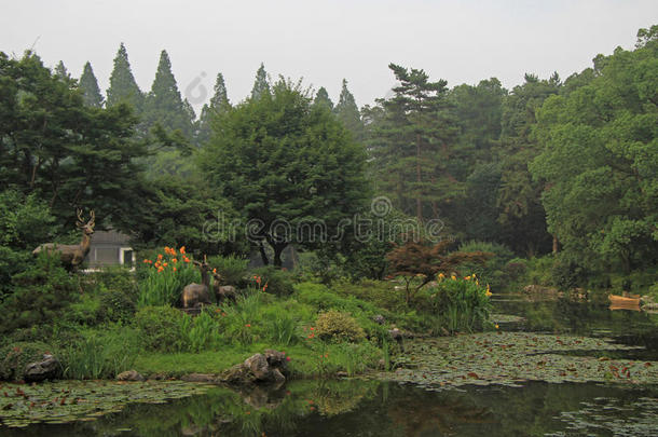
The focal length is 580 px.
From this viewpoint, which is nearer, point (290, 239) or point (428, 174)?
point (290, 239)

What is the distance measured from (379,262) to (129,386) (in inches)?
649

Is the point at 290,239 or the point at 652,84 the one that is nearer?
the point at 290,239

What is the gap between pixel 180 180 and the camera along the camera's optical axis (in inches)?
1012

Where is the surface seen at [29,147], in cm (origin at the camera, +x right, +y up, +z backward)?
(-1021, 243, -1973)

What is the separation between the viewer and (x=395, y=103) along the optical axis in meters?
61.3

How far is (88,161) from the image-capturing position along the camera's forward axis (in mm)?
20938

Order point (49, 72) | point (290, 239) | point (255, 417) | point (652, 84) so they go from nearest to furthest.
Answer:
point (255, 417) → point (49, 72) → point (290, 239) → point (652, 84)

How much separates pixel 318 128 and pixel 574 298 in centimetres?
2032

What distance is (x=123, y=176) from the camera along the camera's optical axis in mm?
22266

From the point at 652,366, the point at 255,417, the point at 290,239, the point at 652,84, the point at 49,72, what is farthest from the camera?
the point at 652,84

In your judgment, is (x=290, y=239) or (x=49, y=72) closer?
(x=49, y=72)

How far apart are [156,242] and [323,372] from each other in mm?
12001

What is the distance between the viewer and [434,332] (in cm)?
1897

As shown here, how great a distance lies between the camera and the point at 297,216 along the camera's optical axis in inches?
1044

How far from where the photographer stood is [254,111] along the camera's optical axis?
2831 centimetres

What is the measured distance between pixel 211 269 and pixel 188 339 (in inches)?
174

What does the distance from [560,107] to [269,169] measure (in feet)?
93.5

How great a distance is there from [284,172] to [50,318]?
15.4m

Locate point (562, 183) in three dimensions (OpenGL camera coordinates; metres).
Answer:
(15.91, 2.35, -39.44)

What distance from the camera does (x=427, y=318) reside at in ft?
63.6

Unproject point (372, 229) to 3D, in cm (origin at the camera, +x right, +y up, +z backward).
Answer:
(211, -52, -2789)

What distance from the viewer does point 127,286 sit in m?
16.3
